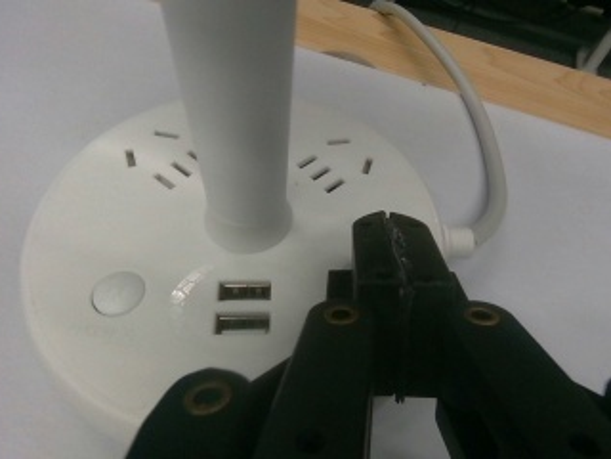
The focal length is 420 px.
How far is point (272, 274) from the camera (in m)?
0.109
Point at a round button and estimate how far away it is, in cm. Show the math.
Position in the image: (119, 291)
Edges: (92, 293), (144, 293)
Apparent size = 144 - 92 = 52 px
Real size ≈ 1.2 cm
Distance = focal length × real size / apparent size = 420 × 1.2 / 52 = 9.7 cm
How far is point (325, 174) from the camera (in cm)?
13.1
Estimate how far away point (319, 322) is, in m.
0.072
